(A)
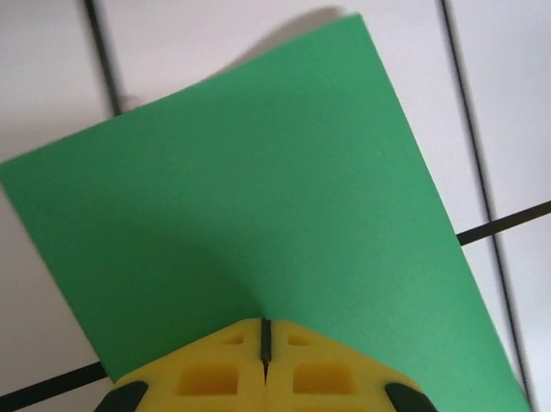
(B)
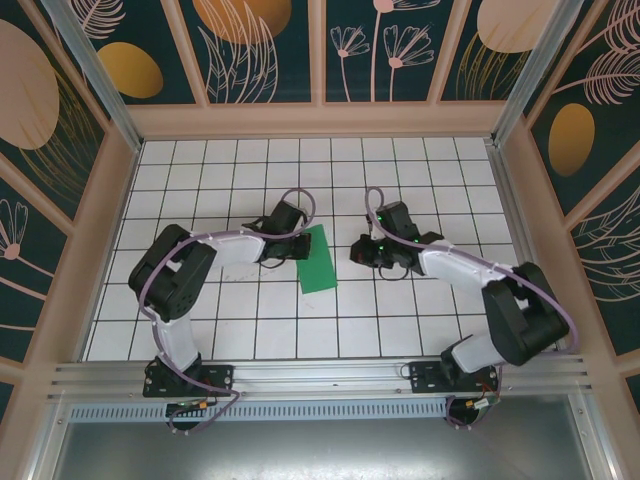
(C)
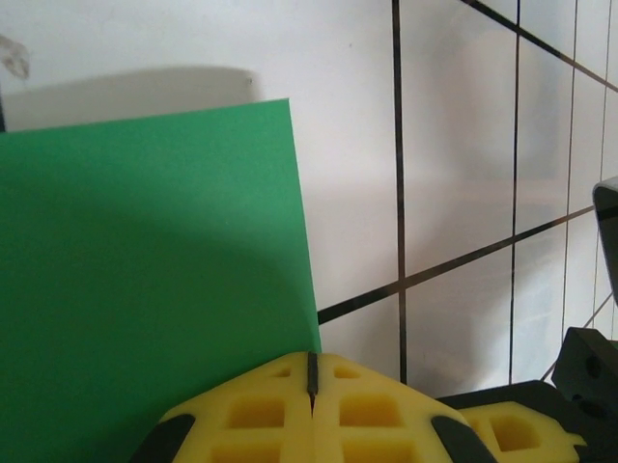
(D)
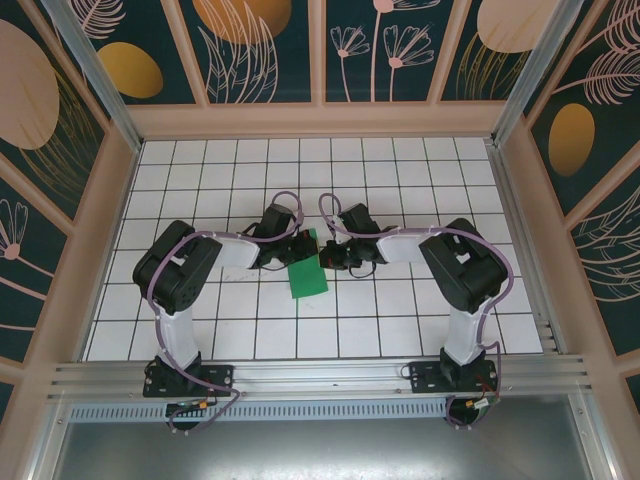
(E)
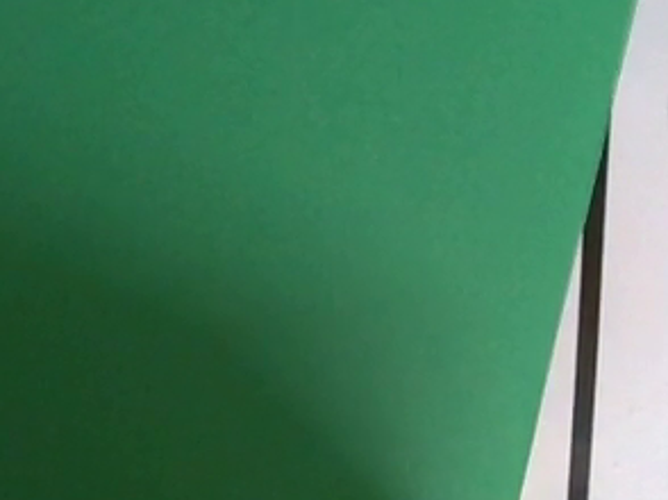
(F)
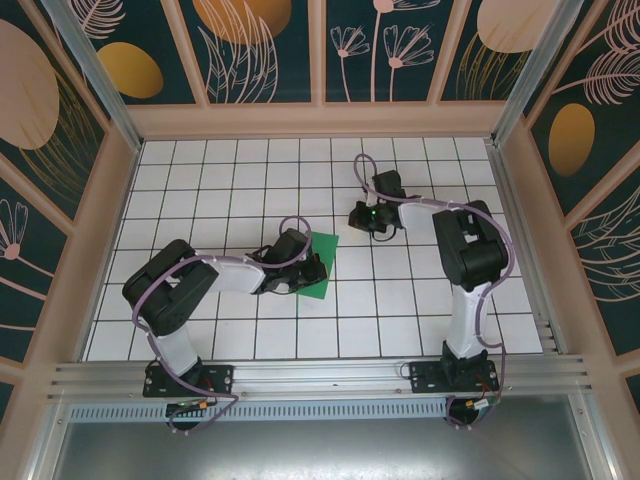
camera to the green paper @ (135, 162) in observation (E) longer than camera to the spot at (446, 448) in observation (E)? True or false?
false
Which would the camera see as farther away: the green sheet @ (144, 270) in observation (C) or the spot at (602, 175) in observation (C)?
the spot at (602, 175) in observation (C)
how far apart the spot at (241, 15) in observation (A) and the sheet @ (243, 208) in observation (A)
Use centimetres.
4.9 cm
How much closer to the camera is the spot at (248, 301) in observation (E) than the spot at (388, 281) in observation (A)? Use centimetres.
3.0 cm
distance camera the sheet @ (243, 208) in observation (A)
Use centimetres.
9.3 cm
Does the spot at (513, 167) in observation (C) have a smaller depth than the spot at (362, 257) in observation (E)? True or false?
false
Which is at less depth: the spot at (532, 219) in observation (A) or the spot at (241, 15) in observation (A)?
the spot at (241, 15) in observation (A)
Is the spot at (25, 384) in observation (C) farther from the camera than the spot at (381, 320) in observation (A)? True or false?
false
